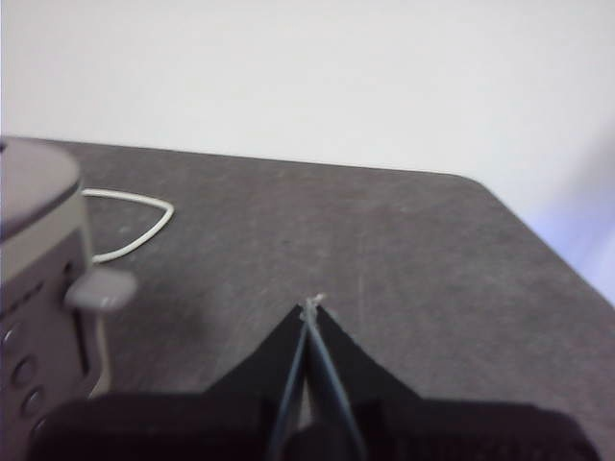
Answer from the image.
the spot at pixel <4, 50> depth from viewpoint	64 cm
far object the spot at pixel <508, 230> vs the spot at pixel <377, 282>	the spot at pixel <508, 230>
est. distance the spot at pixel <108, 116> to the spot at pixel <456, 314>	61 cm
